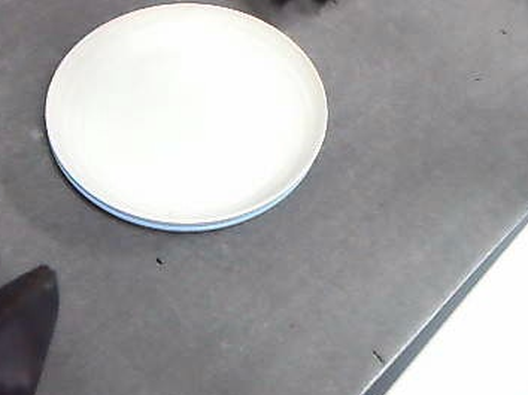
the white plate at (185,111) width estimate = 20.7 centimetres
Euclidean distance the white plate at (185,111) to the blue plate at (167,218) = 9.1 centimetres
